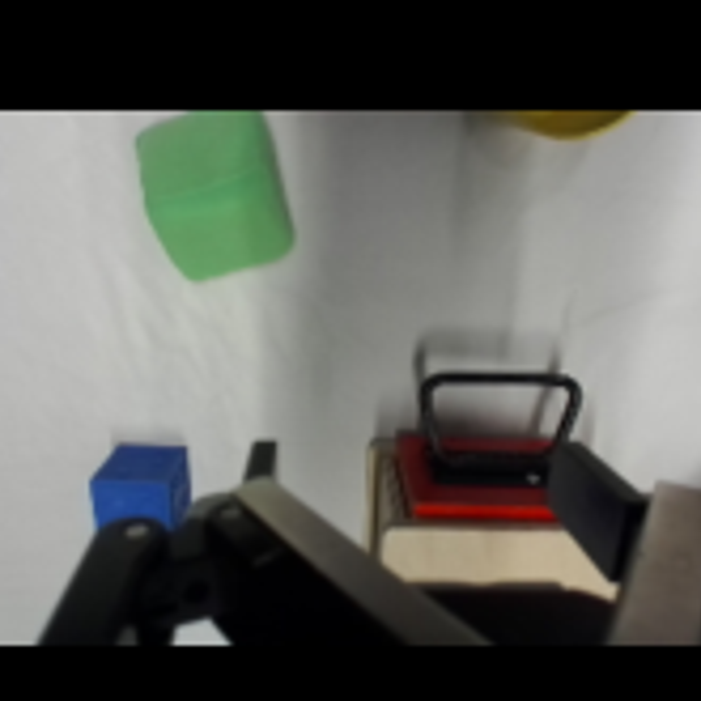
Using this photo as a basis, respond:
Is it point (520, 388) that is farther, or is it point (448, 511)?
point (520, 388)

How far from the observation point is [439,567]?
320 millimetres

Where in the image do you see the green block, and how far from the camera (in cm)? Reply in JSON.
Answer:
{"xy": [214, 193], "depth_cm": 30.0}

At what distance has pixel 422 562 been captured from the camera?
0.32 metres

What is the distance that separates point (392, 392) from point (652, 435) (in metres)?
0.20

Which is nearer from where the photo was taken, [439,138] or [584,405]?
[439,138]

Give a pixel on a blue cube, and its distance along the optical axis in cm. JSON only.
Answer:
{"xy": [138, 486], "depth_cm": 35.2}

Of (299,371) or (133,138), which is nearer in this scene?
(133,138)

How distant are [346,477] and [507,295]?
186 mm

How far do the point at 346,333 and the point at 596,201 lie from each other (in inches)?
7.28

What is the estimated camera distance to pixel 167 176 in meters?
0.30

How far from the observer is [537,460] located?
0.35m

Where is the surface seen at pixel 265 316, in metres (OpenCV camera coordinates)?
(-0.062, -0.024, 0.370)

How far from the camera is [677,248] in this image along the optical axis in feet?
1.20

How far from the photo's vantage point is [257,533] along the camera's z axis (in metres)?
0.10

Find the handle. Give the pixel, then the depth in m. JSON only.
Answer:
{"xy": [499, 422], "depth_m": 0.403}

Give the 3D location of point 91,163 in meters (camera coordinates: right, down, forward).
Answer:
(-0.170, -0.123, 0.334)

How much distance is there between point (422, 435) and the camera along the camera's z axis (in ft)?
1.31

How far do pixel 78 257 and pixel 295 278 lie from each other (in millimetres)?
153

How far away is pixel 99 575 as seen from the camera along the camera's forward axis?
84 mm

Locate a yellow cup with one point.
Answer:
(558, 121)
